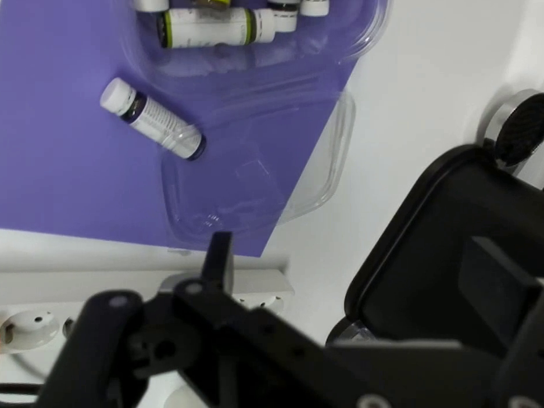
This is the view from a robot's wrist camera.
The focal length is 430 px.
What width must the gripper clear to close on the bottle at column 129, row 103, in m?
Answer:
0.024 m
